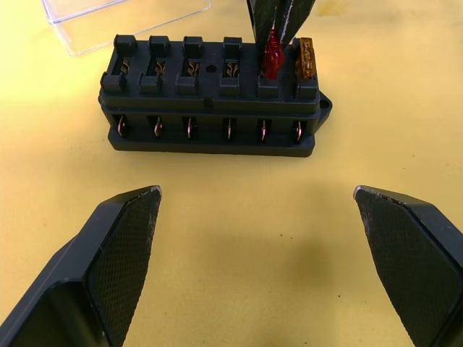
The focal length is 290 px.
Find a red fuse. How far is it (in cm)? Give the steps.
Position in the image: (273, 57)
Endpoints: (273, 29), (273, 79)
Size in the image = 79 − 29 = 50 px
True size ≈ 1.8 cm
Depth = focal length × true size ÷ size in the image = 290 × 1.8 ÷ 50 = 10.4 cm
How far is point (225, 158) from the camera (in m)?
0.127
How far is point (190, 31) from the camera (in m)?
0.161
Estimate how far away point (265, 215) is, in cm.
11.4
